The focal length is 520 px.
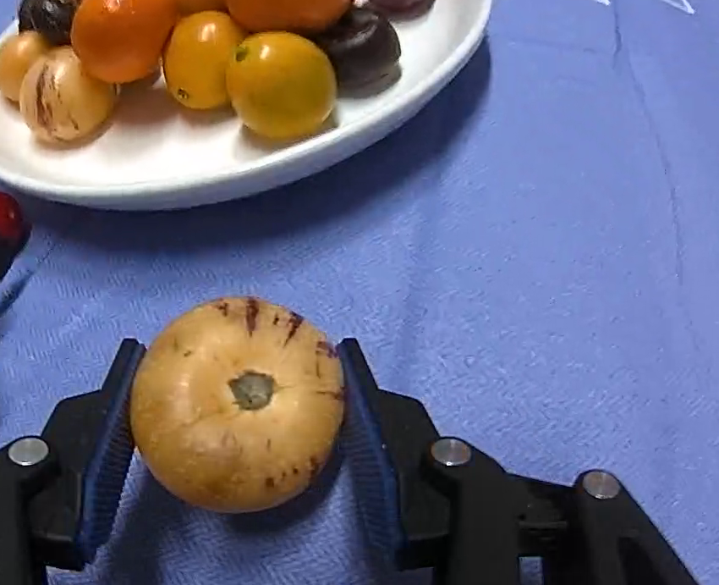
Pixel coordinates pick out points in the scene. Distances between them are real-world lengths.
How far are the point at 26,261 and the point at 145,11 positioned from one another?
0.353ft

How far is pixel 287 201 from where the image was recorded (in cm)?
17.7

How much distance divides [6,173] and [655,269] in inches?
8.68

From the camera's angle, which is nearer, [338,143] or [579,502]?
[579,502]

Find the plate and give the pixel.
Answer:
(414, 74)

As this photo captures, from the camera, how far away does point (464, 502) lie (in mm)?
73

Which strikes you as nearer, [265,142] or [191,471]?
[191,471]

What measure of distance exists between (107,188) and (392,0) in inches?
6.18

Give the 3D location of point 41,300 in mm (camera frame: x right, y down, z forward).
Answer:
(-112, 5, 160)

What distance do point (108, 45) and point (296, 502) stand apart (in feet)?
0.55

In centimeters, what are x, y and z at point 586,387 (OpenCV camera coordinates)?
(6.4, 2.7, 13.3)

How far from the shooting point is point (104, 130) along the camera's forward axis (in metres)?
0.20

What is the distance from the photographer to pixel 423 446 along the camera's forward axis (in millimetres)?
88

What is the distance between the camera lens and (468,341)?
0.14 m

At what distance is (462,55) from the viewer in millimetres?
157

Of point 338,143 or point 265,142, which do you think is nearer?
point 338,143

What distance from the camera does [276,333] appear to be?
10.4cm

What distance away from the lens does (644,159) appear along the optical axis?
0.17 m

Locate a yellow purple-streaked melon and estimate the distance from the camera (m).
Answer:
[236, 404], 0.095 m
